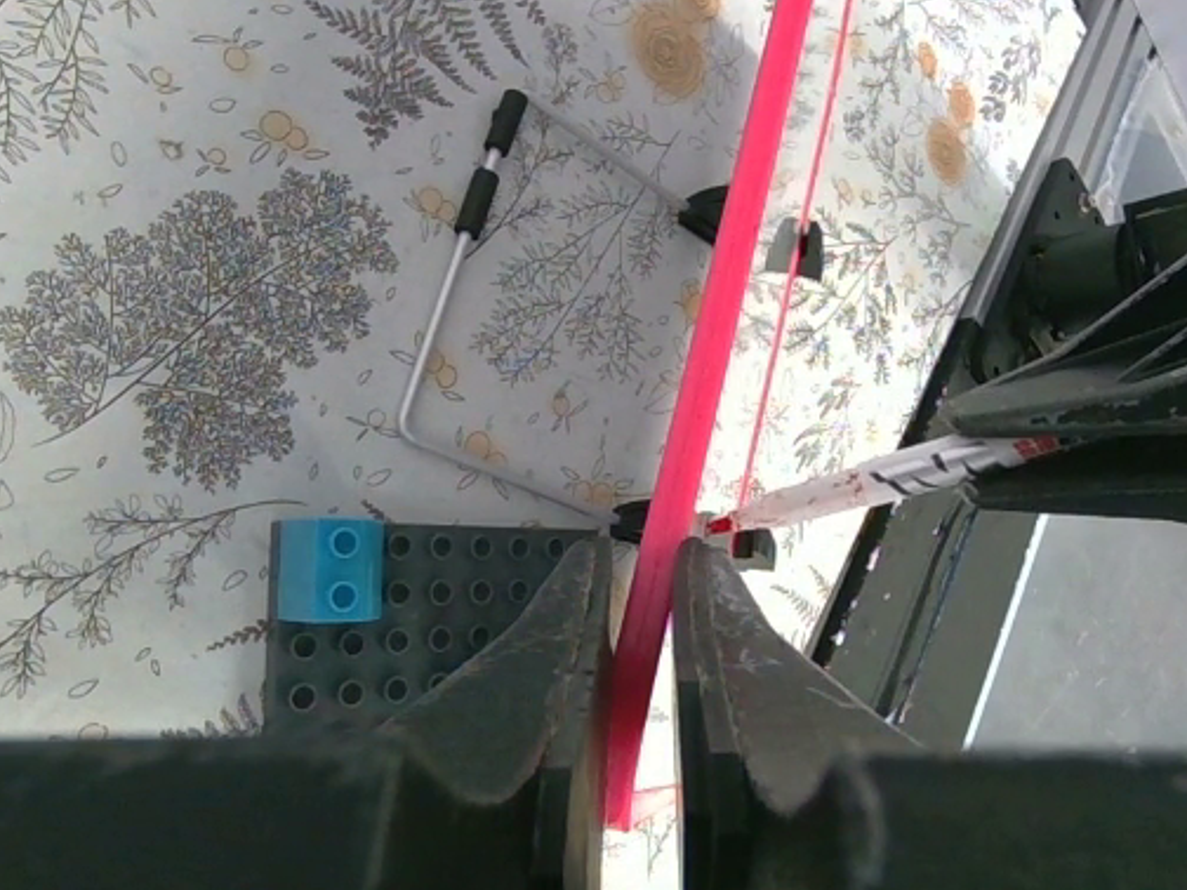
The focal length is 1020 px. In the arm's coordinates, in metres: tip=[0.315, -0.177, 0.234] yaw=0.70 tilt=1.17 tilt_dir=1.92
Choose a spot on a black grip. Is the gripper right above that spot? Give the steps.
Black grip: at (507, 114)
Spot straight below the gripper: (211, 593)
Error right in the picture ≈ 0.094 m
Error up in the picture ≈ 0.189 m
Picture right, in the arm's axes = (cos(yaw), sin(yaw)) = (cos(0.70), sin(0.70)) = (0.765, 0.644)
Picture up, in the arm's axes = (-sin(yaw), cos(yaw)) = (-0.644, 0.765)
Move = error right * picture right + error up * picture up = 0.094 * (0.765, 0.644) + 0.189 * (-0.644, 0.765) = (-0.050, 0.205) m
Goal = tip + move = (0.315, -0.177) + (-0.050, 0.205) = (0.265, 0.028) m
Distance to move = sqrt((-0.050)^2 + 0.205^2) = 0.211 m
Lined up (within 0.02 m)? 0.211 >= 0.02, so no
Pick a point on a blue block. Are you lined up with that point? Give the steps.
Blue block: at (328, 547)
Spot straight below the gripper: (211, 593)
Error right in the picture ≈ 0.026 m
Error up in the picture ≈ 0.014 m
Picture right, in the arm's axes = (cos(yaw), sin(yaw)) = (cos(0.70), sin(0.70)) = (0.765, 0.644)
Picture up, in the arm's axes = (-sin(yaw), cos(yaw)) = (-0.644, 0.765)
Move = error right * picture right + error up * picture up = 0.026 * (0.765, 0.644) + 0.014 * (-0.644, 0.765) = (0.011, 0.027) m
Goal = tip + move = (0.315, -0.177) + (0.011, 0.027) = (0.326, -0.150) m
Distance to move = sqrt(0.011^2 + 0.027^2) = 0.029 m
Lined up (within 0.02 m)? 0.029 >= 0.02, so no
